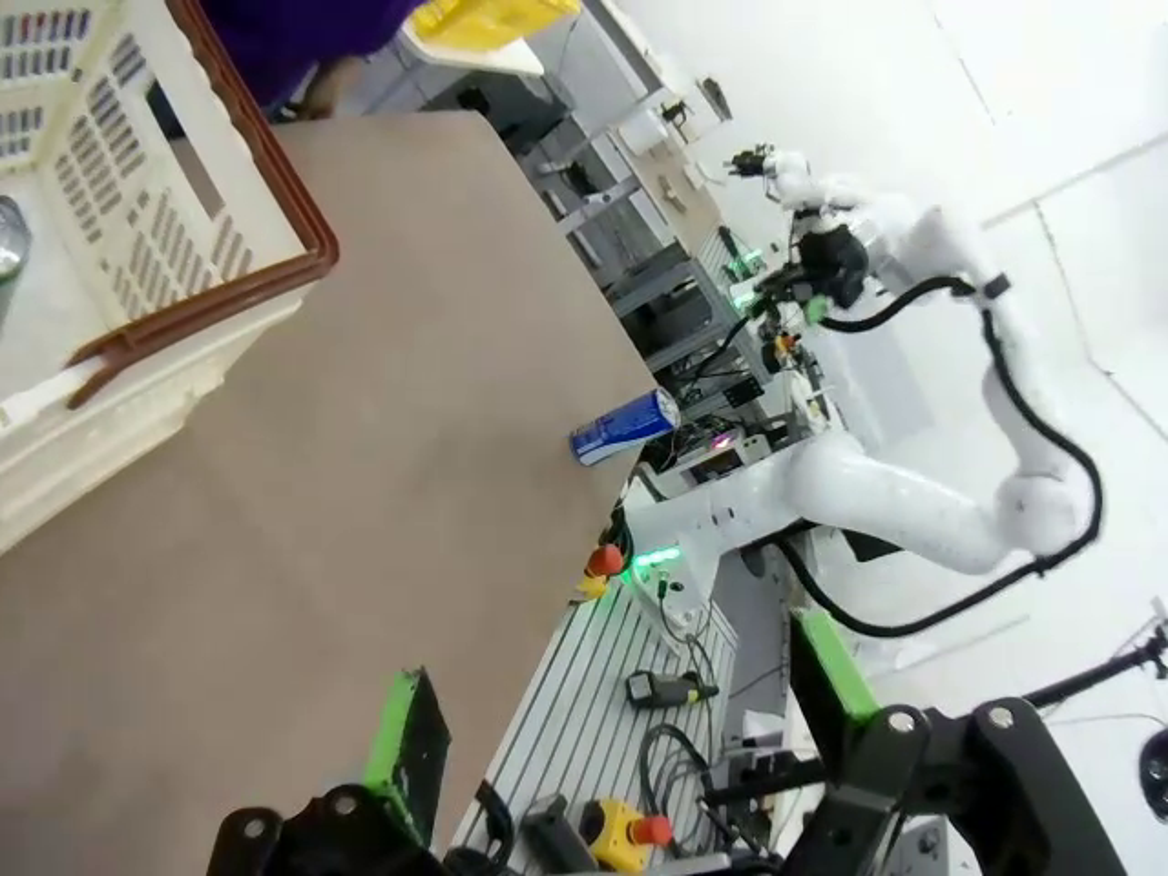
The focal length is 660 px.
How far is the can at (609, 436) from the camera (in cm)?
81.1
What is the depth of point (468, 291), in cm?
73.2
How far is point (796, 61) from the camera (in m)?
3.516
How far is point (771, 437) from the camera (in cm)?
290.7
